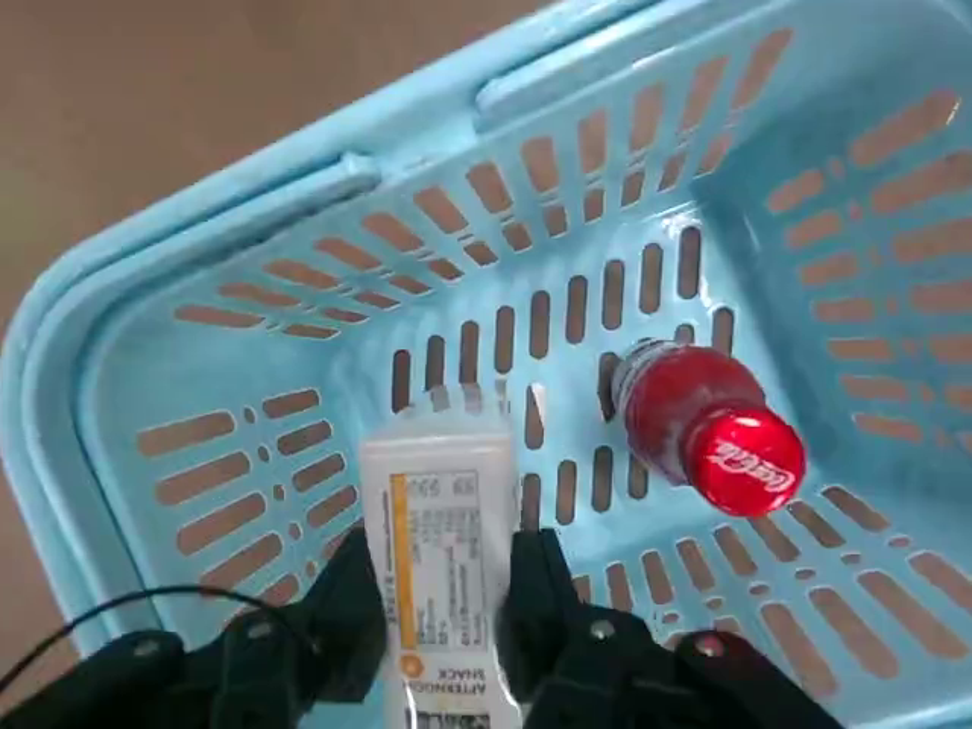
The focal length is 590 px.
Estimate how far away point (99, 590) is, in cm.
18.1
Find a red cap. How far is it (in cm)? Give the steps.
Pixel: (744, 459)
Edge pixels: (701, 416), (785, 500)
Size in the image = √((785 − 701)² + (500 − 416)²) = 119 px
Actual size ≈ 2.7 cm
Depth = focal length × actual size / size in the image = 590 × 2.7 / 119 = 13.4 cm
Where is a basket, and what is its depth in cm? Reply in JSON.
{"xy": [737, 175], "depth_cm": 28.5}
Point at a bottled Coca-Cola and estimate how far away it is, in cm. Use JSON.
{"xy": [700, 421], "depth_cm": 15.2}
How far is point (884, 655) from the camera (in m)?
0.186
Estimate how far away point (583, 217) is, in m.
0.289
